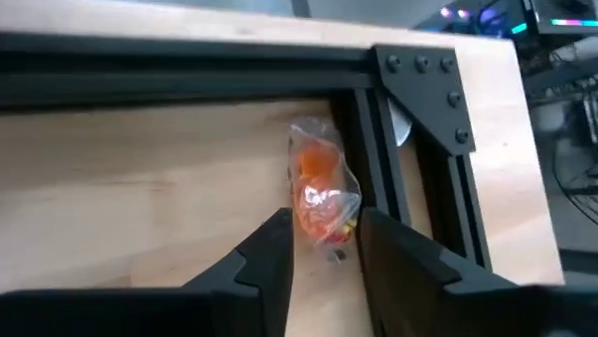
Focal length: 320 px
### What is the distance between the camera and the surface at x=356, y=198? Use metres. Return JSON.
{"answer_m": 0.152}

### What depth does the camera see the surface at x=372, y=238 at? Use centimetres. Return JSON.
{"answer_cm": 9.3}

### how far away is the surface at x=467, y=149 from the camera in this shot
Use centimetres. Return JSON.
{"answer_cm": 17.9}

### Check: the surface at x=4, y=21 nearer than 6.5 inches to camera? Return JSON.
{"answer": true}

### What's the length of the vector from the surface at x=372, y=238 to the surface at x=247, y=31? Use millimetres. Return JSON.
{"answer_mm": 109}

